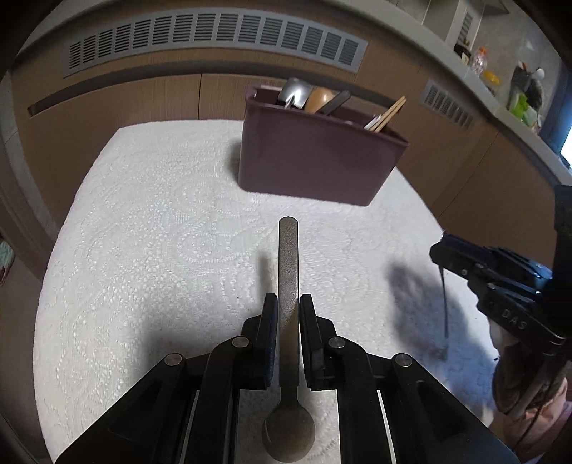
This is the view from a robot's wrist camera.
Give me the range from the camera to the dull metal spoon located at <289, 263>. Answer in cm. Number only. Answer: 13.2
